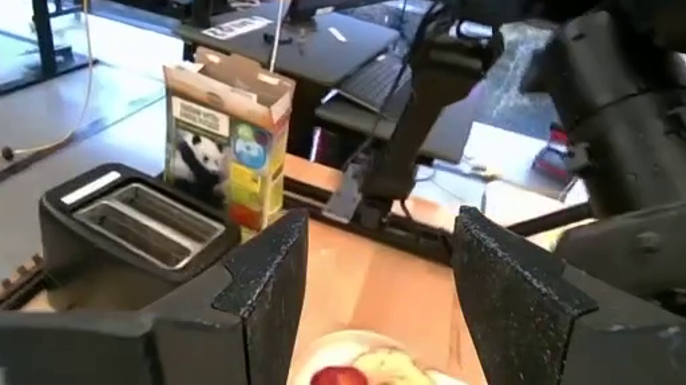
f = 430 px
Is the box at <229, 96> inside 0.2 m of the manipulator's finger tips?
no
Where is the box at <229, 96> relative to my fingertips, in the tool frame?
0.131 m to the left, 0.056 m down and 0.380 m forward
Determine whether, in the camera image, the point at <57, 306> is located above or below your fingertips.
below
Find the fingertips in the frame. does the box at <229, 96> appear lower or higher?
higher
